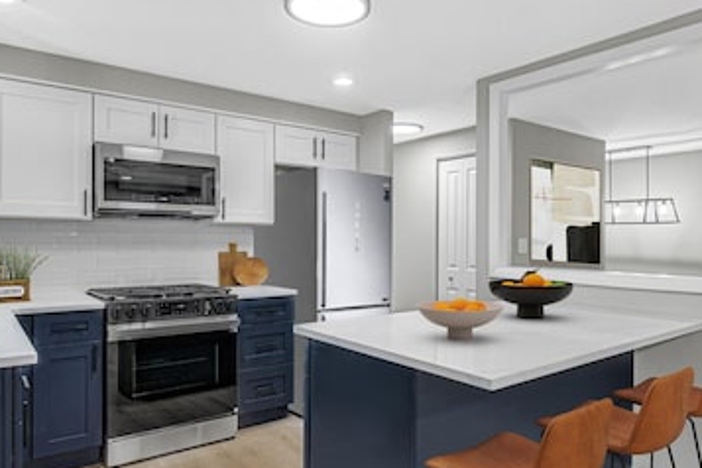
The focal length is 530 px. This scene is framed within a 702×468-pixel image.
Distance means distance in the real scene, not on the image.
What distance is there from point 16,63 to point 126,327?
1.67 meters

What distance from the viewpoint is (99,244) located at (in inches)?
142

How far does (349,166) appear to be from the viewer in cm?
459

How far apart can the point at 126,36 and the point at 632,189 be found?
317cm

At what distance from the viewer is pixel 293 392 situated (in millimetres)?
3749

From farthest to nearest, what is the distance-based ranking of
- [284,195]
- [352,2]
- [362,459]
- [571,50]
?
[284,195] > [571,50] > [352,2] > [362,459]

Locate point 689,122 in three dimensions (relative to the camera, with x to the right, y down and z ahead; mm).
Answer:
(2052, -664, 3279)

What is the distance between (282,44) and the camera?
10.2ft

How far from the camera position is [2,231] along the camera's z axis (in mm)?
3301

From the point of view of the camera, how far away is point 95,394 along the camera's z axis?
292 centimetres

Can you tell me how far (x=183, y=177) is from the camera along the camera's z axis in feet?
11.9

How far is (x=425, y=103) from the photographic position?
14.2 feet

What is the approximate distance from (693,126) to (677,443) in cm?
190

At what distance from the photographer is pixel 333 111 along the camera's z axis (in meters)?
4.54

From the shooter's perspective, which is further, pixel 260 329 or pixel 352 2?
pixel 260 329

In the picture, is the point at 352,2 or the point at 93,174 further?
the point at 93,174

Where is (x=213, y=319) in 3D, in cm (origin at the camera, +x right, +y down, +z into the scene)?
(-86, 55, 331)

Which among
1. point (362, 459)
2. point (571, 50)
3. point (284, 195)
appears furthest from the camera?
point (284, 195)

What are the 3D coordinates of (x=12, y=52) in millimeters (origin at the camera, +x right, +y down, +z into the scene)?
(-1962, -1043, 3161)

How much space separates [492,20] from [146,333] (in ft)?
8.26

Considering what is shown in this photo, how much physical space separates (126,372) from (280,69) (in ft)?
6.87

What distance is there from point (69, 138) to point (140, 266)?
0.96m
